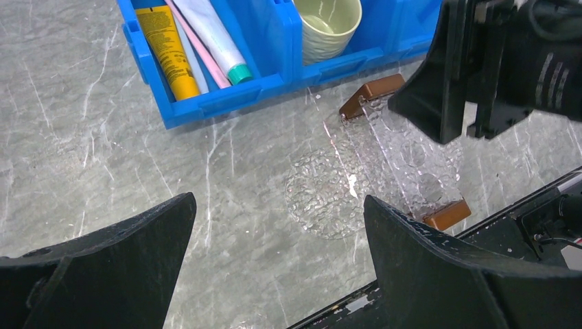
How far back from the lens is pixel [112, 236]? Pixel [112, 236] sits about 8.9 centimetres away.
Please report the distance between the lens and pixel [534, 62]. Roughly 16.5 centimetres.
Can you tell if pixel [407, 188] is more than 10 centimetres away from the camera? yes
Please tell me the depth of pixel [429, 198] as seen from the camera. 34.5 centimetres from the camera.
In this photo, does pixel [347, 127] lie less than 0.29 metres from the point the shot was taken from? no
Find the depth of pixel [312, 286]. Its depth is about 35.3 centimetres.
